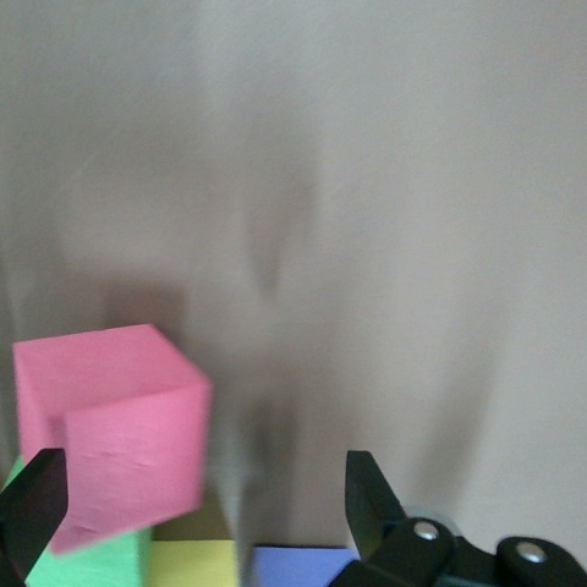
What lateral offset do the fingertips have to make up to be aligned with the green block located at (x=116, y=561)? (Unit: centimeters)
Something like 3.9 centimeters left.
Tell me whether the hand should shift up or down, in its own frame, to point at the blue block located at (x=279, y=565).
You'd move down.
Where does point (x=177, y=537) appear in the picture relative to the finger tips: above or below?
Point (x=177, y=537) appears below the finger tips in the picture.
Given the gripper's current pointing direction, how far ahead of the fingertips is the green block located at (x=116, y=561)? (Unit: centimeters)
2.6 centimeters along the approach axis.
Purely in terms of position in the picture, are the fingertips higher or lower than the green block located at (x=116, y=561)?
The fingertips are higher in the picture.
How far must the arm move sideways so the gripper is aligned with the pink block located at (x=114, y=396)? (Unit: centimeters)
Probably 3.1 centimeters left.
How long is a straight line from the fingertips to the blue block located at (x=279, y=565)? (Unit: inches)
Around 6.0 inches, I'd say.
